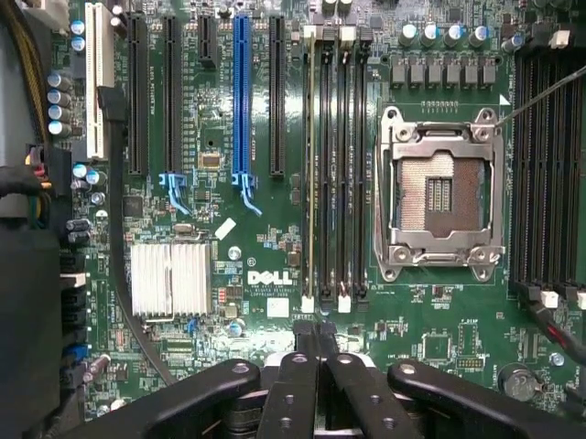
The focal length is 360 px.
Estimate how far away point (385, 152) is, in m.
0.212
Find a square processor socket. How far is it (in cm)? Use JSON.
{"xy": [438, 191], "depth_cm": 21.3}
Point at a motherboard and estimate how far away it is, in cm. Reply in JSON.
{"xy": [324, 169], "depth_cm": 21.3}
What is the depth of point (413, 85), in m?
0.210
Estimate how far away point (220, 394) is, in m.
0.090
